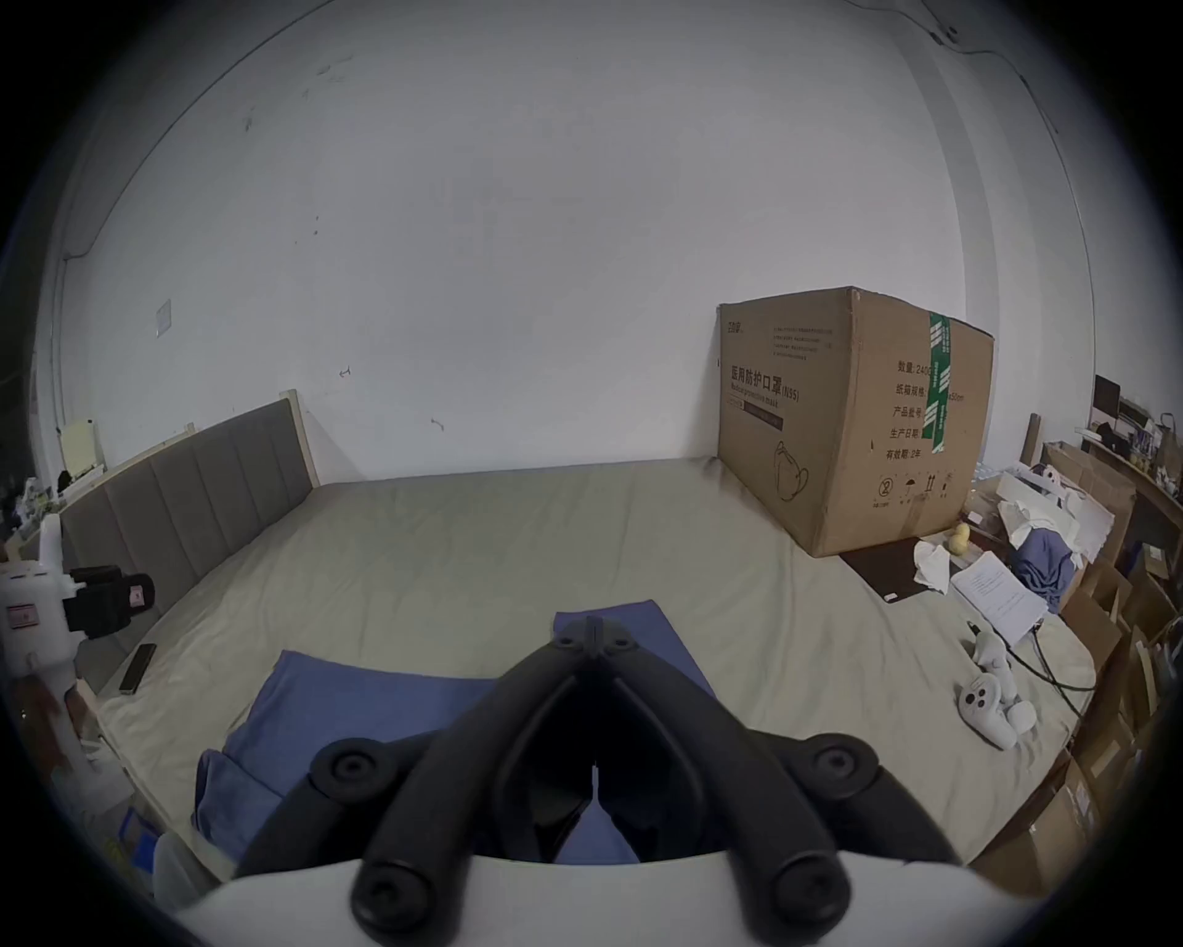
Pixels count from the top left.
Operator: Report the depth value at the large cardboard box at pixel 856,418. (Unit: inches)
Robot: about 18.8 inches
